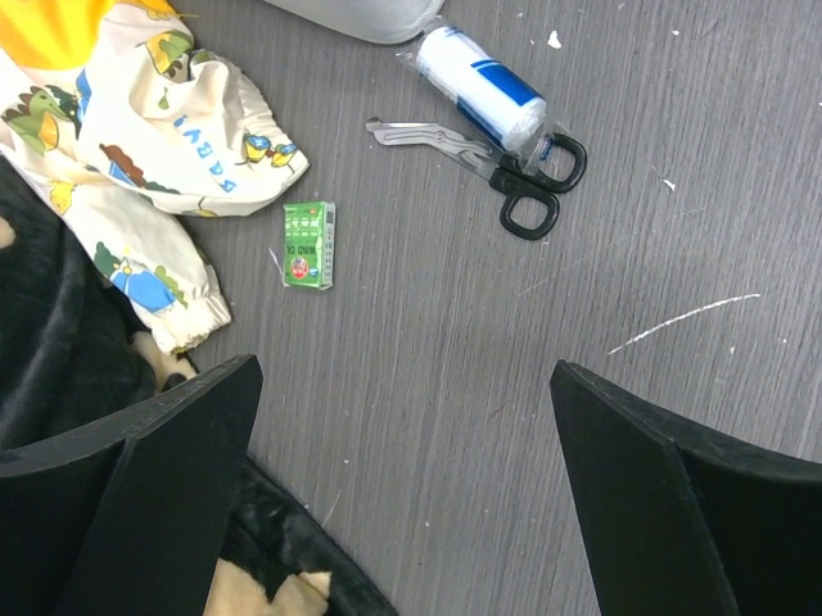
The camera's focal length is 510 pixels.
<question>Estimate how far from the lens the scissors is. (in cm)</question>
<answer>Approximately 30.6 centimeters</answer>
<question>Need depth of the small green box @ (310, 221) from the camera. (in cm)</question>
<answer>Approximately 34.7 centimeters</answer>
<question>How far apart sideways are the gripper tips and the scissors, and in what direction (cm)?</question>
<answer>5.3 centimeters right</answer>
